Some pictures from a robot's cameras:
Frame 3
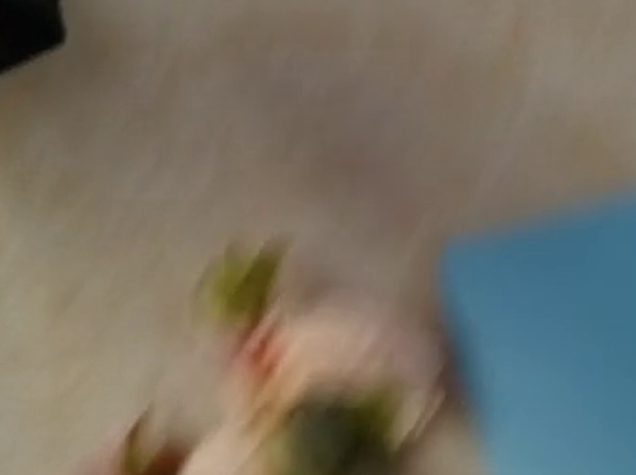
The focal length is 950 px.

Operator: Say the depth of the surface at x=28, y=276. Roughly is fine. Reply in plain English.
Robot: Close to 0.47 m.
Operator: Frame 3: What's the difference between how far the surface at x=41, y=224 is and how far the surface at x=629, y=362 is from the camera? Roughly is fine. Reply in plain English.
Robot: 0.14 m farther.
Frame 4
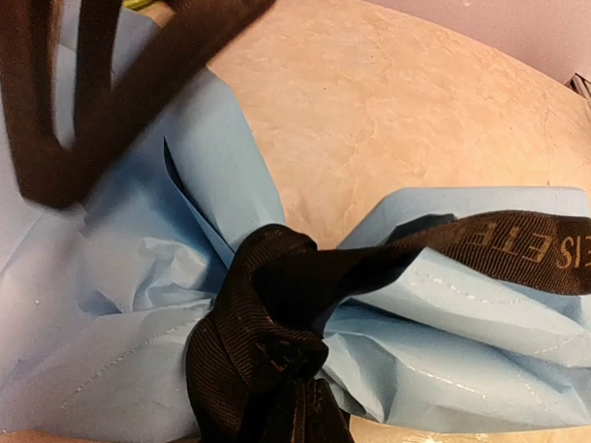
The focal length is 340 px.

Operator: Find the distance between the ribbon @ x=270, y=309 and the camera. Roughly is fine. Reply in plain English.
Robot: The camera is 0.08 m from the ribbon @ x=270, y=309.
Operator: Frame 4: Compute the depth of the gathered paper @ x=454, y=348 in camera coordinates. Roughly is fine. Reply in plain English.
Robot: Roughly 0.08 m.
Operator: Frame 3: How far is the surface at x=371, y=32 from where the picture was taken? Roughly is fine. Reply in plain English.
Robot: Its depth is about 0.49 m.
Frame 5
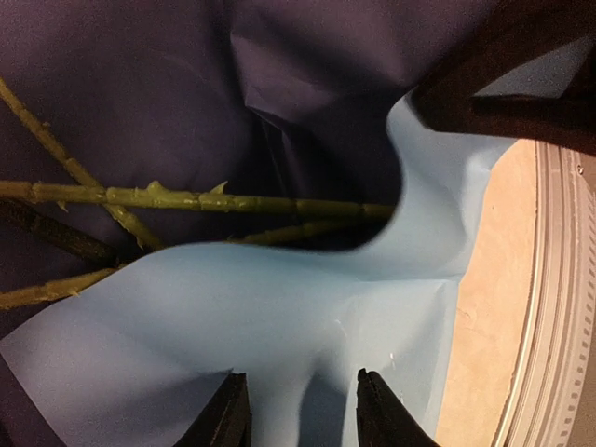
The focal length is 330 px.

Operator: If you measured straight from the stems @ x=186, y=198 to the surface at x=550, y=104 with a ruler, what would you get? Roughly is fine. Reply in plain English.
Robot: Straight line: 0.11 m.
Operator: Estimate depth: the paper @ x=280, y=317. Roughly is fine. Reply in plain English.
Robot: Its depth is about 0.10 m.
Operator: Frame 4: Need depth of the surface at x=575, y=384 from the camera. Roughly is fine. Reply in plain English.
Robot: I'd estimate 0.08 m.
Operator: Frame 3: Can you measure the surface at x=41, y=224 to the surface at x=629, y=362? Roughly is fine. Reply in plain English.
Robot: approx 0.30 m
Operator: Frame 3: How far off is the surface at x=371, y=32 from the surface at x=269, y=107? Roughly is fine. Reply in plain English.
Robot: approx 0.07 m
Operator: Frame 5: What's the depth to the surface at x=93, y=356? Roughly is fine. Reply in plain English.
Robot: It's about 0.08 m away.
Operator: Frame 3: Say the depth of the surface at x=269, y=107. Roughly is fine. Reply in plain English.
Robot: The depth is 0.48 m.
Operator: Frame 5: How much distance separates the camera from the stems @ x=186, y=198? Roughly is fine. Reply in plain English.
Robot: Looks like 0.10 m.
